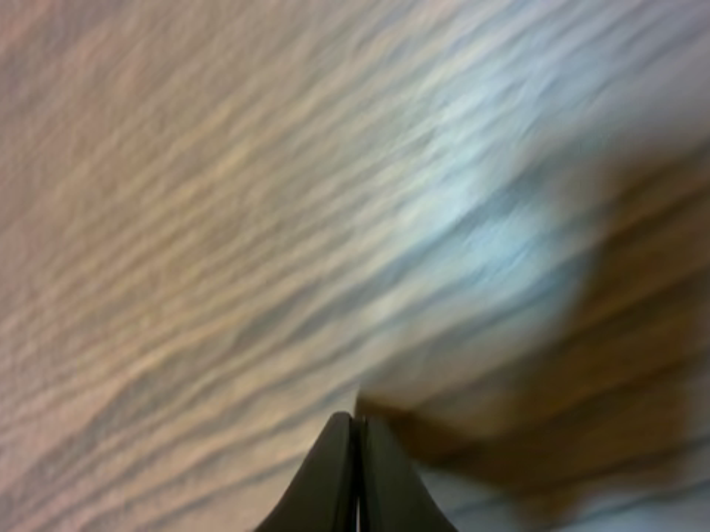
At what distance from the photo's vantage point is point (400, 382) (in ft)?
0.322

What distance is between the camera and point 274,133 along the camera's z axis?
4.03 inches

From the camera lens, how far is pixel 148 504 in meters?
0.136

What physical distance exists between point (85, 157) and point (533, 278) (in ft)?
0.381

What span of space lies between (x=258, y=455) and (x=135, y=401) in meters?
0.041

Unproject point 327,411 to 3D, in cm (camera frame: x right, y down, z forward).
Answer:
(-0.6, 3.2, 10.6)

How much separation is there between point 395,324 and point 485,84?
48 mm

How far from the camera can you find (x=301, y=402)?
10.9 cm

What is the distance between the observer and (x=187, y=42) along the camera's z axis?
0.109m

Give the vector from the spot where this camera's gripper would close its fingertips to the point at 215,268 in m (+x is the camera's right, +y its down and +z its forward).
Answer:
(-0.033, -0.034, 0.019)

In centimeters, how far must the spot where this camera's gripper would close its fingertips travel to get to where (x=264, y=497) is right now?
3.9

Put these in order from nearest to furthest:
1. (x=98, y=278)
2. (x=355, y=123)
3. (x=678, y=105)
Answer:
(x=678, y=105)
(x=355, y=123)
(x=98, y=278)

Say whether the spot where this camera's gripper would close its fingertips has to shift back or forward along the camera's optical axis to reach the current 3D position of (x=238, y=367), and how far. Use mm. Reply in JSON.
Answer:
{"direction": "forward", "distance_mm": 20}

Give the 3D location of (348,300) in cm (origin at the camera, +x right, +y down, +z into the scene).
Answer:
(-0.1, 0.7, 10.1)

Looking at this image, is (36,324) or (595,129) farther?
(36,324)

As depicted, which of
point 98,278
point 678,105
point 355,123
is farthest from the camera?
point 98,278

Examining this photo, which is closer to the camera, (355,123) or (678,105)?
(678,105)

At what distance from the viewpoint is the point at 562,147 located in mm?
80

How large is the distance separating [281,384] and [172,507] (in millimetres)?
56

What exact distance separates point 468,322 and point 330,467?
0.038 m

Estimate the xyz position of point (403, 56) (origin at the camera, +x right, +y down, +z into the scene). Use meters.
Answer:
(0.009, -0.039, 0.089)

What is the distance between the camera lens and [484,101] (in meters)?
0.084

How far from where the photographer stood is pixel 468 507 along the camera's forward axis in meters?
0.096

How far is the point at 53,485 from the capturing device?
153mm

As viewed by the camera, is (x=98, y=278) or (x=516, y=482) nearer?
(x=516, y=482)

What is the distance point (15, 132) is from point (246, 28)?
84mm

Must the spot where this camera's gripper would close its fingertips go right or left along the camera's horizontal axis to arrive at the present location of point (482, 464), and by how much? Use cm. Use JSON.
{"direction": "right", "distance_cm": 2.5}
